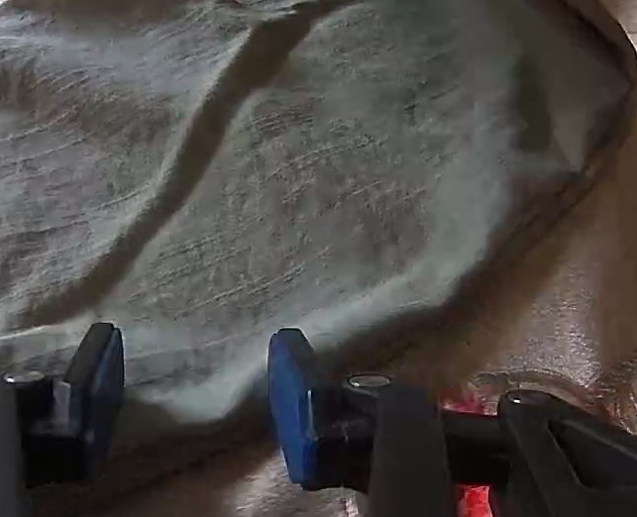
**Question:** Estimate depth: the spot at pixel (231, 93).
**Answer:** about 25.1 cm

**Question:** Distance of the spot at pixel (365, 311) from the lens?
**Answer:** about 19.6 cm

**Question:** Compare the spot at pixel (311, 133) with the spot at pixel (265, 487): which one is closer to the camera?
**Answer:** the spot at pixel (265, 487)

